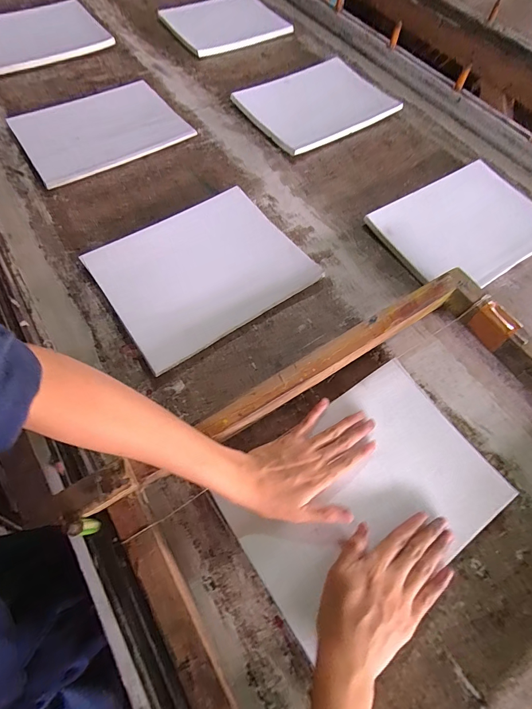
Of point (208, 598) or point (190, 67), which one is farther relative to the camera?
point (190, 67)

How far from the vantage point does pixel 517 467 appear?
41.2 centimetres

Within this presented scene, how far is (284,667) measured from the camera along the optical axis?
324 millimetres

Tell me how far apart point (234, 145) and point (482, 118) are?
1.603 ft

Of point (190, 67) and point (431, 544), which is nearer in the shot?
point (431, 544)

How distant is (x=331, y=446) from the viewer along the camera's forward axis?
385 millimetres

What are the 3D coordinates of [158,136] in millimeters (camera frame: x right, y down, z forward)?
(-195, -397, 641)

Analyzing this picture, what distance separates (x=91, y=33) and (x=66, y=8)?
5.32 inches

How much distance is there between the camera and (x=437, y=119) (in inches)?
28.99

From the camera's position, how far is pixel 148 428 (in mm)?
287

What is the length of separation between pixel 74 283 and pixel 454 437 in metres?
0.536

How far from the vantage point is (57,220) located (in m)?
0.552

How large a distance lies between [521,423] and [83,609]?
53.8 centimetres

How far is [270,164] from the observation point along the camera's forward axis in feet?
2.081

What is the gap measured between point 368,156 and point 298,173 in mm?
147

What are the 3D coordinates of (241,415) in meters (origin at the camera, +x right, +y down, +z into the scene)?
(-0.027, 0.065, 0.377)

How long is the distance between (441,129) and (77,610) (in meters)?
0.978

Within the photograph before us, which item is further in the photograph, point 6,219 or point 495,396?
point 6,219

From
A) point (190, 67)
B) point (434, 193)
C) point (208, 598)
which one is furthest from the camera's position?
point (190, 67)

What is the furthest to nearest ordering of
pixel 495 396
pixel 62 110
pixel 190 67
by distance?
pixel 190 67
pixel 62 110
pixel 495 396

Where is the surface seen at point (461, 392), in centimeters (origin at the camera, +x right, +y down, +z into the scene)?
(24.9, 4.8, 45.0)

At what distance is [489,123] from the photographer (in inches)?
26.76

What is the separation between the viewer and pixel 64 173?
58.2cm
